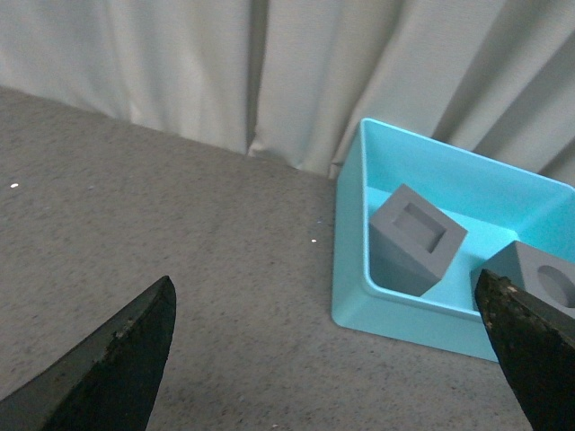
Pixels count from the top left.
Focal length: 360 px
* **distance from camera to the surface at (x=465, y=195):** 0.516 metres
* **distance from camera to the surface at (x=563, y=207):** 0.496 metres
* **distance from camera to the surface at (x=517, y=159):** 0.480 metres
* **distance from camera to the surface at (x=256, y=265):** 0.393 metres
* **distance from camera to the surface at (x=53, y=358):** 0.287 metres
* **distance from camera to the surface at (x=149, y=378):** 0.085 metres
